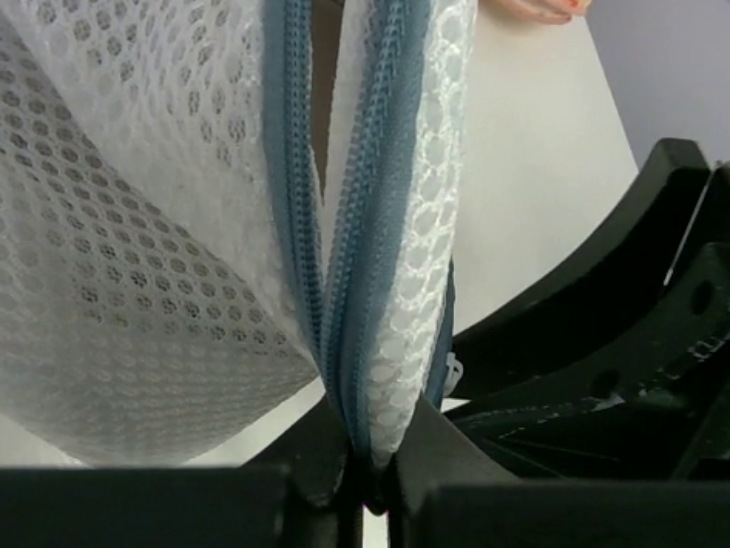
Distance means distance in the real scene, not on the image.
how far is it the spot at (x=94, y=449) to the spot at (x=435, y=10)
Answer:
141 millimetres.
how far is it the spot at (x=281, y=167) to the spot at (x=193, y=372)
Answer:
76 millimetres.
how far is it the spot at (x=517, y=429) to the spot at (x=397, y=391)
Answer:
94 millimetres.
depth of the spot at (x=397, y=391)
Answer:
87 millimetres.
Need the farther of the spot at (x=281, y=167) and the spot at (x=596, y=249) from the camera.
Answer:
The spot at (x=596, y=249).
Depth comparison between the spot at (x=435, y=10) and the spot at (x=193, y=372): which is farther?
Answer:
The spot at (x=193, y=372).
Give me the depth of the spot at (x=517, y=429).
Answer:
169 millimetres.
